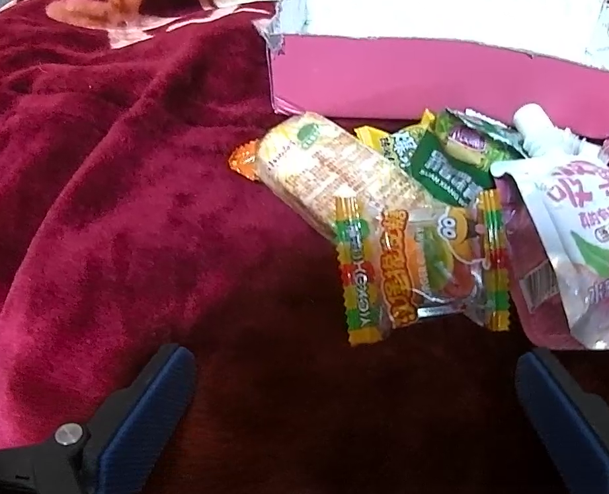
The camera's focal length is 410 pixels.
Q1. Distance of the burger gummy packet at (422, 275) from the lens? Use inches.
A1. 5.0 inches

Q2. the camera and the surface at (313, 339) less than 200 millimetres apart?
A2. Yes

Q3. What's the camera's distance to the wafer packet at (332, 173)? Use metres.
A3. 0.165 metres

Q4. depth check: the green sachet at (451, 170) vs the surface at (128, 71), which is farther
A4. The surface at (128, 71)

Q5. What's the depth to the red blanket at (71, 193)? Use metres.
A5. 0.166 metres

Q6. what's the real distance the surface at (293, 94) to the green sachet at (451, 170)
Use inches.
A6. 3.8 inches

